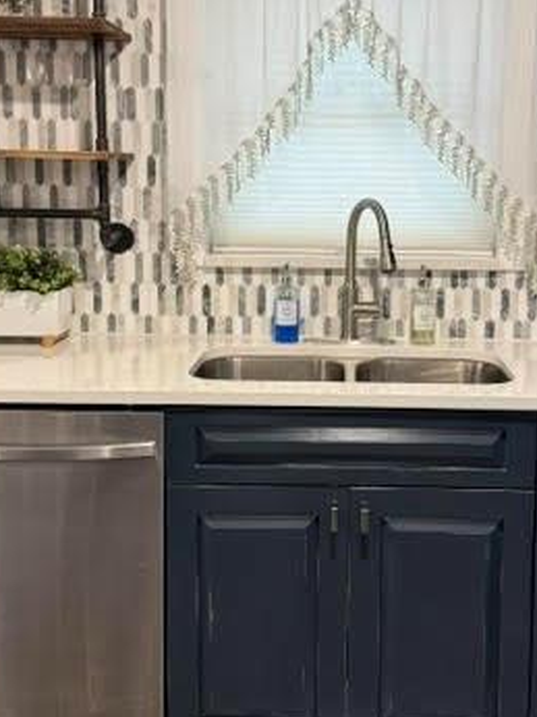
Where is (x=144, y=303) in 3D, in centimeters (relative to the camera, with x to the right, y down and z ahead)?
(-36, -16, 287)

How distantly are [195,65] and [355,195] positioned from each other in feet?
1.87

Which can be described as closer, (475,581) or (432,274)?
(475,581)

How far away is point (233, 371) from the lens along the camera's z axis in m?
2.70

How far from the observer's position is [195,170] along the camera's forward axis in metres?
2.75

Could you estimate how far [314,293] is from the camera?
9.22 feet

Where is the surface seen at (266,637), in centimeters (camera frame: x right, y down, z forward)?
(0, 64, 232)

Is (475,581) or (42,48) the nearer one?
(475,581)

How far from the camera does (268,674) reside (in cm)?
234

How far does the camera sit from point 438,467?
7.30 feet

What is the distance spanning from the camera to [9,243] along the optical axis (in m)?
2.88

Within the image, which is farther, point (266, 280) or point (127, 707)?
point (266, 280)

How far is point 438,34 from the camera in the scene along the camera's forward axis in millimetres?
2623

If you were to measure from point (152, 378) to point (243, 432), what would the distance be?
10.3 inches

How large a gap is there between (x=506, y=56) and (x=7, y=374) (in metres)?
1.55

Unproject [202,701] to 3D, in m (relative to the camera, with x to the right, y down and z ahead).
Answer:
(-0.15, 0.79, 2.37)

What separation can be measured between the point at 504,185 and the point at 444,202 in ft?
0.57

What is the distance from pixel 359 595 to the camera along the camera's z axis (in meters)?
2.29

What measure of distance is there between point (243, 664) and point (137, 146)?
1415 mm

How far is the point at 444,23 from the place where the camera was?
2618 mm

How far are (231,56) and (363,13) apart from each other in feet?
1.25
